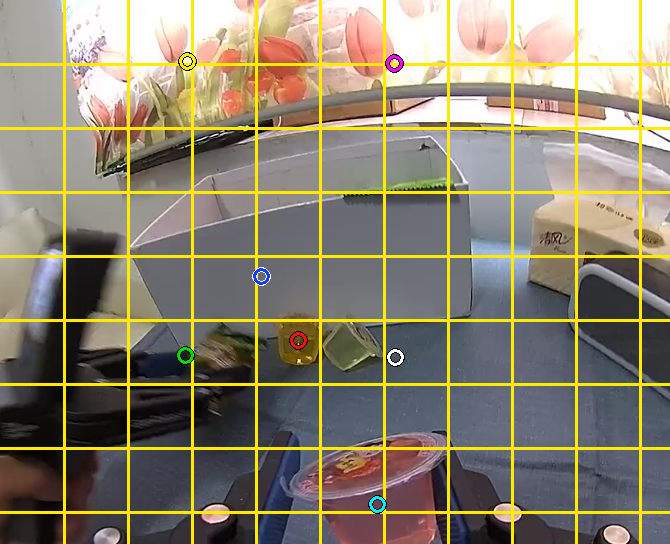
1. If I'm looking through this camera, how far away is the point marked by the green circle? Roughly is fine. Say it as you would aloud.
eleven inches
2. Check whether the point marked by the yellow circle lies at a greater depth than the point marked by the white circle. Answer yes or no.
yes
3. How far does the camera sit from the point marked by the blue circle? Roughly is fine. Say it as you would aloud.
twelve inches
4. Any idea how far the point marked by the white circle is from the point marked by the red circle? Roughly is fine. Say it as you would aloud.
three inches
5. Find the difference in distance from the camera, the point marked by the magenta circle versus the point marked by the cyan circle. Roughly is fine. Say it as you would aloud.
thirteen inches
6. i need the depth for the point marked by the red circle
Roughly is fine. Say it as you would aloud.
eleven inches
